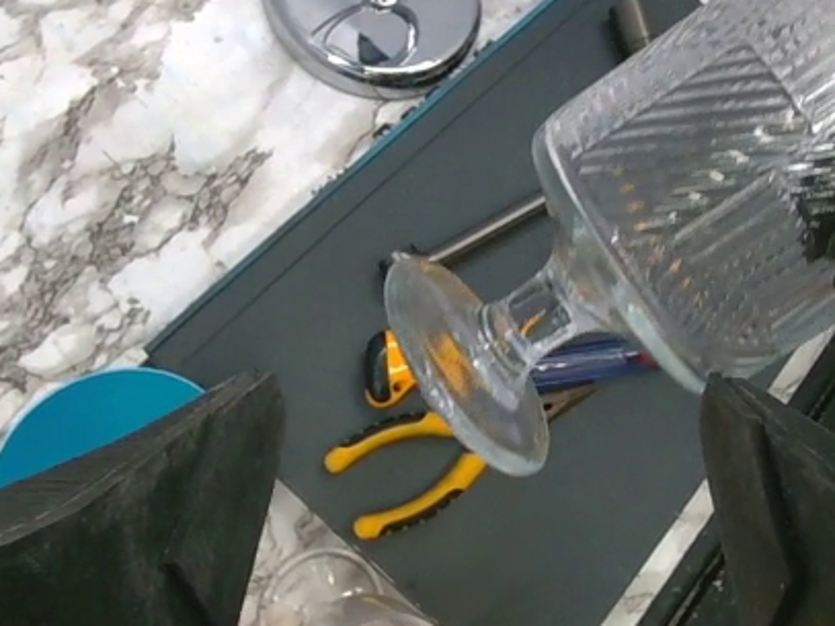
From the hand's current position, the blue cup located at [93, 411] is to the left.
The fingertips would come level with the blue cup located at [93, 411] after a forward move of 3.2 in.
